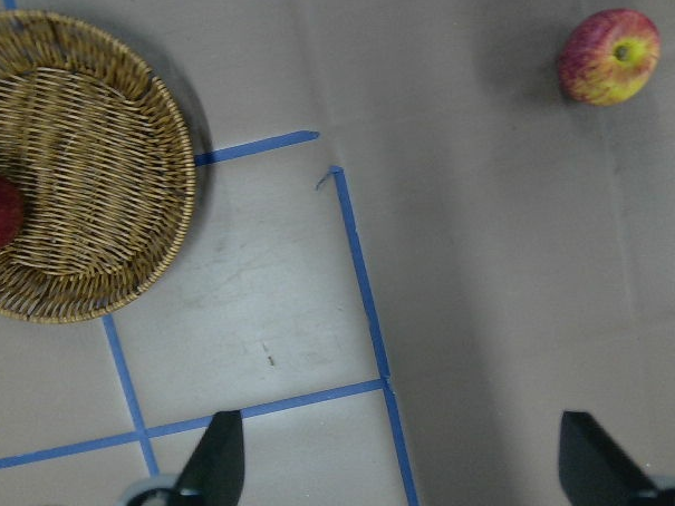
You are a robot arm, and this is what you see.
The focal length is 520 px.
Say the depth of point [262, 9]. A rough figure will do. Approximately 44 centimetres
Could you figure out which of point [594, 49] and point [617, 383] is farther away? Point [617, 383]
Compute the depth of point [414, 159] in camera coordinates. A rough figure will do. Approximately 46 centimetres
